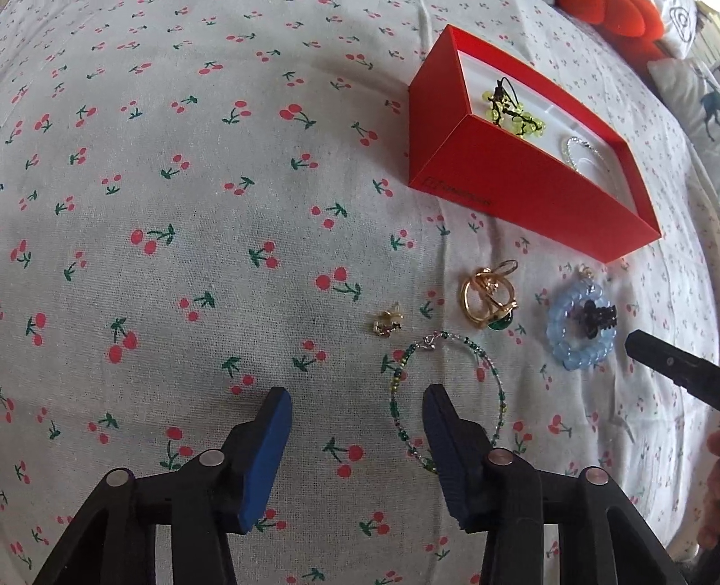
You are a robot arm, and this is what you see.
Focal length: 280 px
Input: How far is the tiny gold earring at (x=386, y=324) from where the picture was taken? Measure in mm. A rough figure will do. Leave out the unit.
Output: 138
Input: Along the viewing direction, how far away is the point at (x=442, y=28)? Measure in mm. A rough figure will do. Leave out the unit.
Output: 209
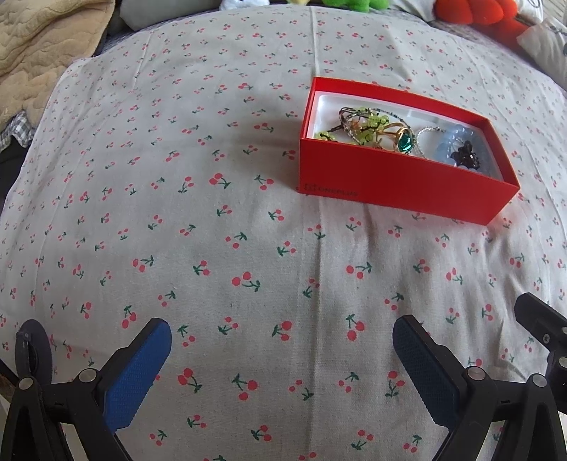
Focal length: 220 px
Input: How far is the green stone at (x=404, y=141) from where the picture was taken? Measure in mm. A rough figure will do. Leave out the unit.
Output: 170
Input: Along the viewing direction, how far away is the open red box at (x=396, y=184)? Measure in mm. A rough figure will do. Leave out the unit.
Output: 175
